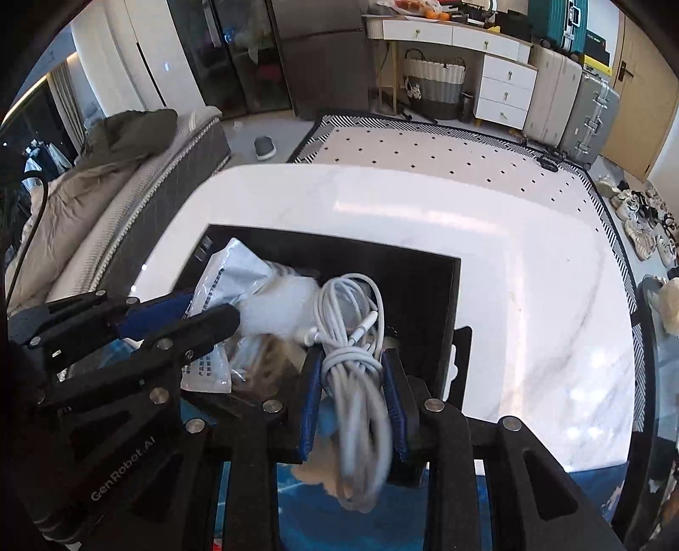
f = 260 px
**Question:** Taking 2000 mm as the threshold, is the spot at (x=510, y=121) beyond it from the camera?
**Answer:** No

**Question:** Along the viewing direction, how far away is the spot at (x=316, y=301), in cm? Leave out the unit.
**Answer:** 13.5

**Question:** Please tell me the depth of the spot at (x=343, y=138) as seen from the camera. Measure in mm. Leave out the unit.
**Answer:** 1294

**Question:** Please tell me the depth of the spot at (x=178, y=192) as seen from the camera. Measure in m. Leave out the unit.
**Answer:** 0.702

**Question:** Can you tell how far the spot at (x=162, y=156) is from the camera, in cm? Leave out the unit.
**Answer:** 60.5

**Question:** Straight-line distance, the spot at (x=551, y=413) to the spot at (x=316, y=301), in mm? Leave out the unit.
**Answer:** 195

